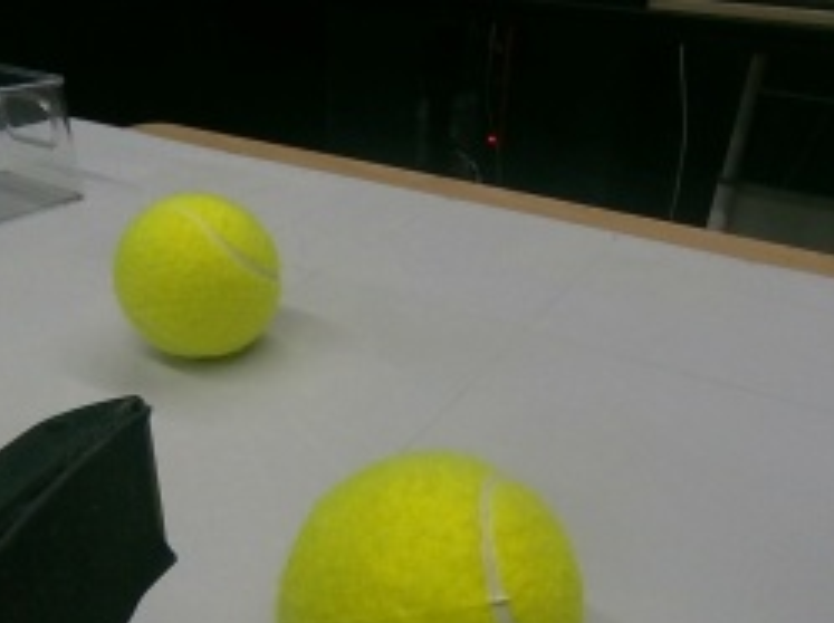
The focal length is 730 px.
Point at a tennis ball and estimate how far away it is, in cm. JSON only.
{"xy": [433, 584], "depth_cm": 13.1}
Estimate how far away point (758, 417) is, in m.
0.28
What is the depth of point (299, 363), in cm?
30.6
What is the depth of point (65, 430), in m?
0.08
